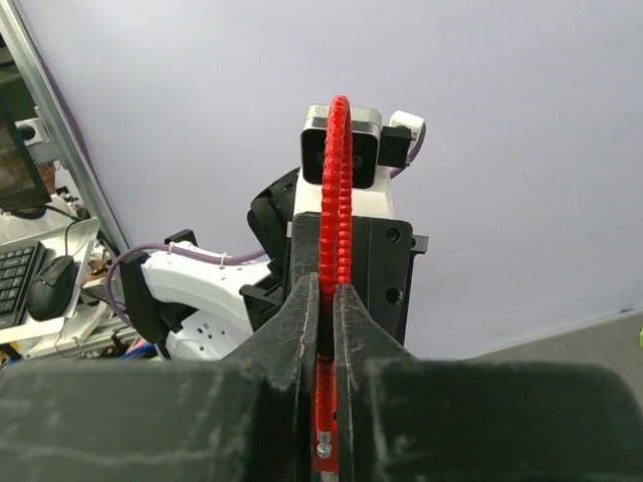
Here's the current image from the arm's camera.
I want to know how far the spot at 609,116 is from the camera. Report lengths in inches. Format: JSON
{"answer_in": 27.8}
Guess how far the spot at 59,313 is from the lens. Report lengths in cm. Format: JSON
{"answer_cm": 63.0}
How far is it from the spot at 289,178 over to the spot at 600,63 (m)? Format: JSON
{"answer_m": 0.636}
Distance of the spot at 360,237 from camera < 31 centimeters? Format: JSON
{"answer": true}
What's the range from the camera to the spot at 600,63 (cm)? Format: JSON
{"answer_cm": 67.8}
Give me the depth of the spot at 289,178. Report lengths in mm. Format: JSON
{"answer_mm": 324}
